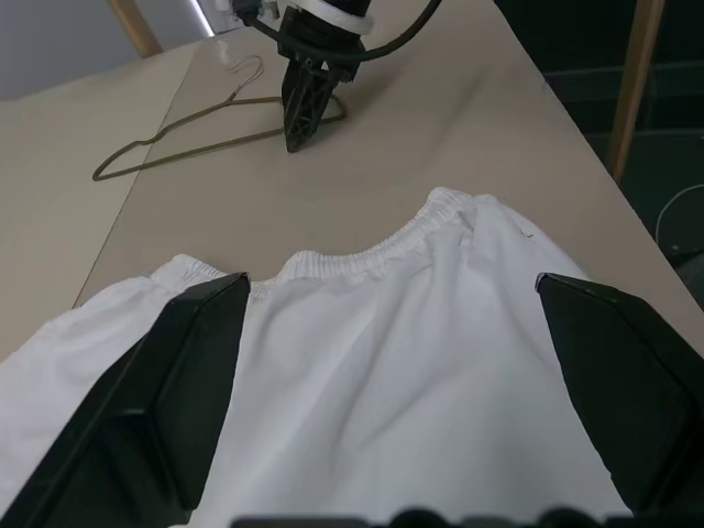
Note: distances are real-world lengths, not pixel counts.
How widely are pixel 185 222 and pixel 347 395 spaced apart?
0.721 feet

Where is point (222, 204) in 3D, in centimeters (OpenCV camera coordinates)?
(-10.3, -5.0, 35.1)

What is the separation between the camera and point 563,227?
241 mm

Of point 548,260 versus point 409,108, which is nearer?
point 548,260

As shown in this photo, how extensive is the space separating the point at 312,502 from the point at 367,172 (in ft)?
0.74

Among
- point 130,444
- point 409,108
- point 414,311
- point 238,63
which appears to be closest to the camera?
point 130,444

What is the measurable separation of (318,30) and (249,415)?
266 mm

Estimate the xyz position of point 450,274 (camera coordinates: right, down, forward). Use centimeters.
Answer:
(5.4, 0.5, 23.2)

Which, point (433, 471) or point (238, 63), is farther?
point (238, 63)

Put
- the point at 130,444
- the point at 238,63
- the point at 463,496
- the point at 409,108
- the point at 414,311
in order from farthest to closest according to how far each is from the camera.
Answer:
the point at 238,63, the point at 409,108, the point at 414,311, the point at 463,496, the point at 130,444

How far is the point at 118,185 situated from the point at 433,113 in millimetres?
308

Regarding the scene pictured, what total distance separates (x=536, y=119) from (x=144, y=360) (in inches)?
12.62

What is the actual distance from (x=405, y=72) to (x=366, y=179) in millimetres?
154

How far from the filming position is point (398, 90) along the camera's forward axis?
15.28 inches

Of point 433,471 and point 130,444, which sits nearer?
point 130,444

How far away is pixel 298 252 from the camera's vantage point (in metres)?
0.27

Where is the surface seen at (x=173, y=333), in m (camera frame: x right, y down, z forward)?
(-0.029, 0.011, 0.071)

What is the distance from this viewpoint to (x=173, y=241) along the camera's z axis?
33.9cm

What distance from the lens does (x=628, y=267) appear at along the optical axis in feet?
0.70

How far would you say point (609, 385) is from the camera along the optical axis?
0.251ft

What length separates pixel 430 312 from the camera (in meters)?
0.22

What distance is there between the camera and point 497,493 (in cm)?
16.3

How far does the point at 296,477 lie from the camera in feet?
0.60
